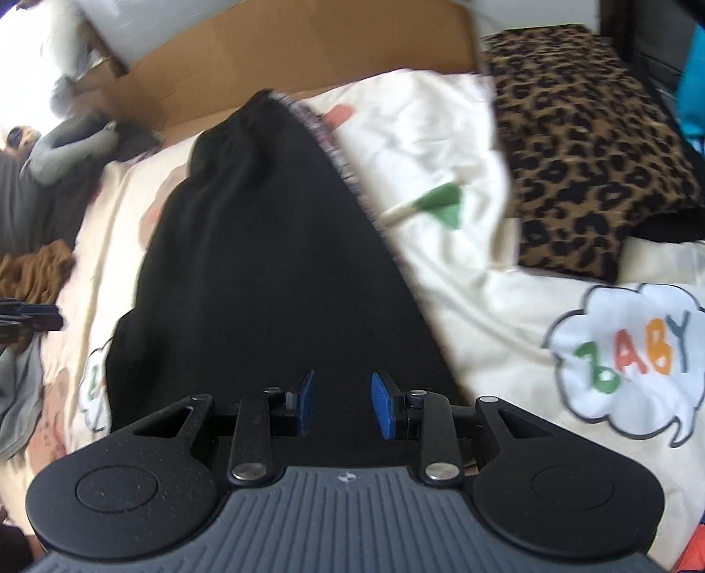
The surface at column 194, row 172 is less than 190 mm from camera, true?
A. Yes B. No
B
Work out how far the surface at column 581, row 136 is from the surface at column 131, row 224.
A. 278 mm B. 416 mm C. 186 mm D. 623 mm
D
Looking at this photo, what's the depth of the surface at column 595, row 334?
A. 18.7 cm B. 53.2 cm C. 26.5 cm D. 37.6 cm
A
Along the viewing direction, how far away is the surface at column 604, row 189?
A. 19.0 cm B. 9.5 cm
A
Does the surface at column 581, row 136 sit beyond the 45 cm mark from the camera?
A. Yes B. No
B
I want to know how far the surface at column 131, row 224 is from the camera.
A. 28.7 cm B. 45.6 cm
B
